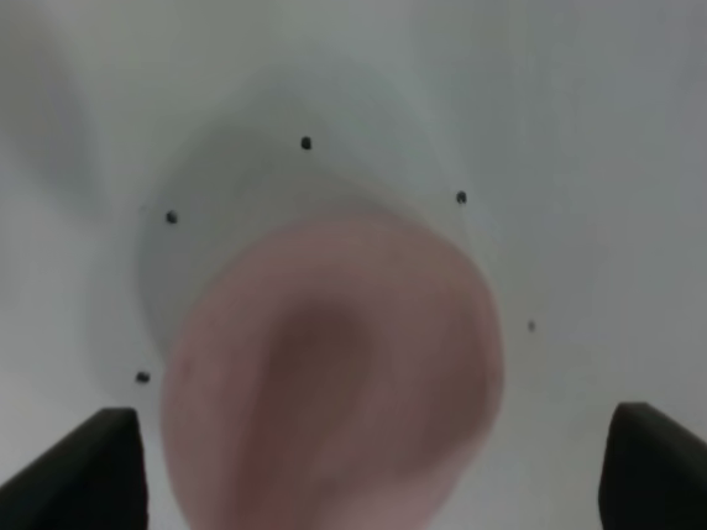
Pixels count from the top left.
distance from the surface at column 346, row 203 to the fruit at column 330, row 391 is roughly 4 centimeters
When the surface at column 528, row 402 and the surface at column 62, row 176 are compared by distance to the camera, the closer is the surface at column 62, row 176.
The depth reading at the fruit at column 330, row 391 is 17 centimeters.
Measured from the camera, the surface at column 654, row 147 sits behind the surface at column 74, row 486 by 7 centimeters.
